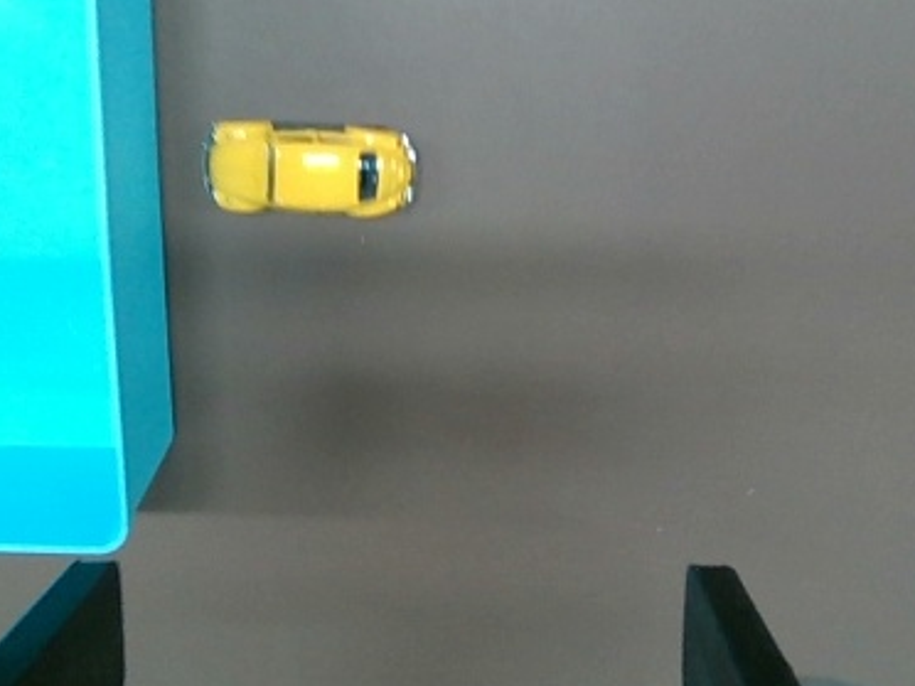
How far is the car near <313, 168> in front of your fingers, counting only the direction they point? 32.1 cm.
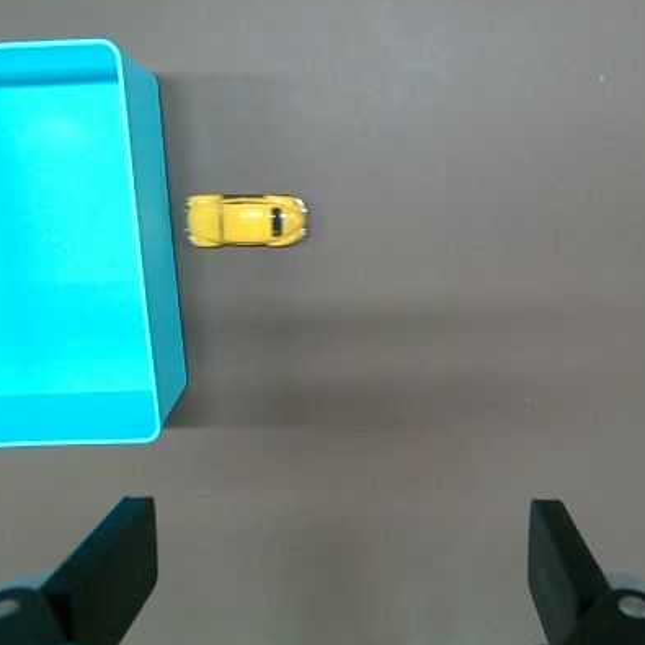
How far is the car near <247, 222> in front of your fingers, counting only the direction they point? 40.1 cm.
